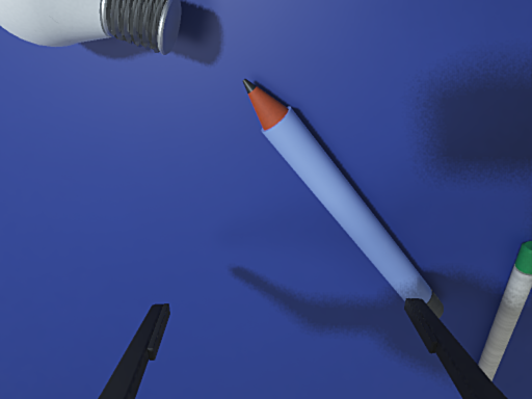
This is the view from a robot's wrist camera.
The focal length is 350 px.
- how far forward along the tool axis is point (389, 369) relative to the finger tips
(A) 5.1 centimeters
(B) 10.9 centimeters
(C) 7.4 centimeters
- (A)
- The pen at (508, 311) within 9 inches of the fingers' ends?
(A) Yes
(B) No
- (A)
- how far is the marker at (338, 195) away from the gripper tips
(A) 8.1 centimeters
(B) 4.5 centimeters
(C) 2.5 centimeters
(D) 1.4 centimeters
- (B)
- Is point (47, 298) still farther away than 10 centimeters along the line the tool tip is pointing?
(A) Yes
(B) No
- (B)
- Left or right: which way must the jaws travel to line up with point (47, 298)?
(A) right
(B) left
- (B)
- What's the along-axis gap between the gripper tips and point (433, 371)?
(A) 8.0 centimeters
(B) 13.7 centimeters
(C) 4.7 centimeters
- (C)
